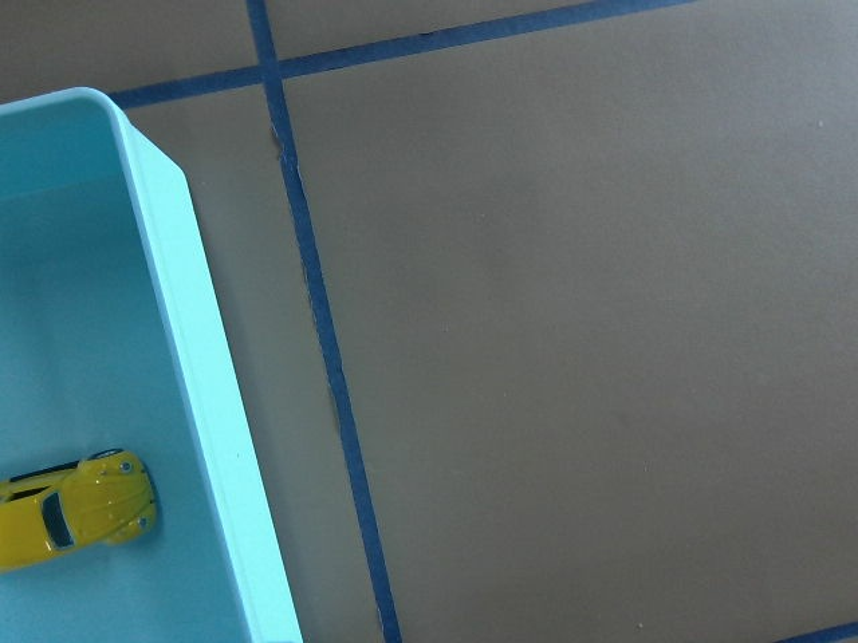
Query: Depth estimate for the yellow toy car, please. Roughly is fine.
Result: 330 millimetres
